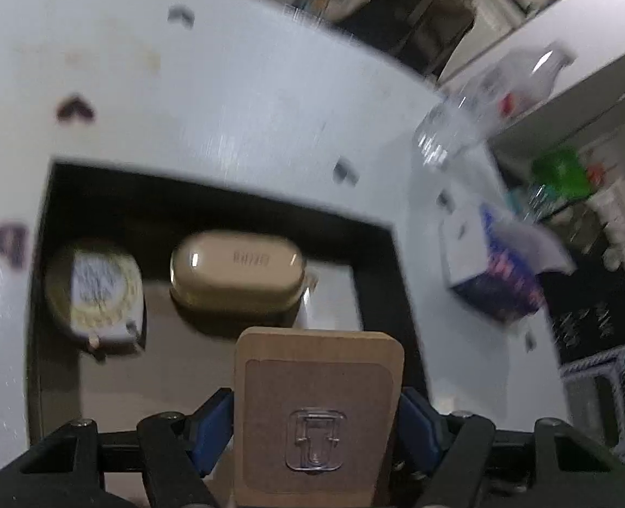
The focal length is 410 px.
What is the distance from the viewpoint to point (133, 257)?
203mm

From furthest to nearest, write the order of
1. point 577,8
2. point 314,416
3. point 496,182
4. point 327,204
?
1. point 577,8
2. point 496,182
3. point 327,204
4. point 314,416

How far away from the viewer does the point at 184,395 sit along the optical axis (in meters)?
0.195

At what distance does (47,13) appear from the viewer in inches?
9.40

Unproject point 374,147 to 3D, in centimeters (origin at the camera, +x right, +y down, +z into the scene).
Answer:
(6.4, -11.2, 41.0)

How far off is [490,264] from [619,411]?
1223mm

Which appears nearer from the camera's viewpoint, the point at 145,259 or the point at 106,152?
the point at 145,259

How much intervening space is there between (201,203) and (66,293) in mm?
78

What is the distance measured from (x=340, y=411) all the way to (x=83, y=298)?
0.130 metres

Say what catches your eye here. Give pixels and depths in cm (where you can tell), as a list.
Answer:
- clear hook [318, 417]
- black box [45, 233]
- round tape measure [97, 294]: 17.4 cm

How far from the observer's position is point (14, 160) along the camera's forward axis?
7.41 inches

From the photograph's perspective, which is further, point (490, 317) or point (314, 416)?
point (490, 317)

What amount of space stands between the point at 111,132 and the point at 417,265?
279mm

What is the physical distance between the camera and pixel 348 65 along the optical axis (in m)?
0.462

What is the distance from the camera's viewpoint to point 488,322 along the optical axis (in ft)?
1.328

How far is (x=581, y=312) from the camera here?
127.8 cm

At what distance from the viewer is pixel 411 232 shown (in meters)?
0.383

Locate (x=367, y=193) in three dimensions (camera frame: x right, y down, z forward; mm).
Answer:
(50, -56, 367)
